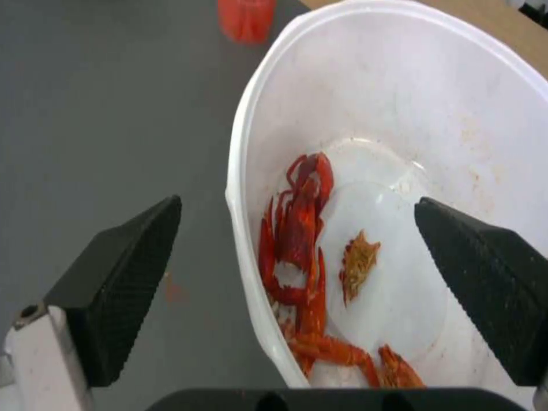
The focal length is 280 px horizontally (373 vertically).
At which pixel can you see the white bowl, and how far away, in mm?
(238,187), 120 mm

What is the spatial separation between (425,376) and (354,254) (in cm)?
7.9

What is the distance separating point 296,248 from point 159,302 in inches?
3.70

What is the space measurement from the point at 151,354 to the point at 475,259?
171 mm

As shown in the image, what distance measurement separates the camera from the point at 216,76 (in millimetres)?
264

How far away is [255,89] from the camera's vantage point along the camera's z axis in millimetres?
146

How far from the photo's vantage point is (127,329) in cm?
8.1

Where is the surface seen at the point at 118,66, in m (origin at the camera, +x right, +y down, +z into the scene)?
(-0.139, -0.094, 0.248)

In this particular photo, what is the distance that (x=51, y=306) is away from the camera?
64 millimetres

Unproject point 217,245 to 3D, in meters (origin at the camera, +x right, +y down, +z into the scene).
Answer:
(-0.041, 0.022, 0.203)

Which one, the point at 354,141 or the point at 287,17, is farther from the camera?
the point at 287,17

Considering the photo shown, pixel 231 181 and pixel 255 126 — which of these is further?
pixel 255 126

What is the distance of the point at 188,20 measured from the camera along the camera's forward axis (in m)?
0.286

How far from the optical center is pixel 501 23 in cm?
40.1

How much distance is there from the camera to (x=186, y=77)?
25.7 cm

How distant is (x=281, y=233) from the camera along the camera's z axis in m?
0.201

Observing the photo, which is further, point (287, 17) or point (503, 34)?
point (503, 34)

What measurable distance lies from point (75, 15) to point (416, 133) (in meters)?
0.324
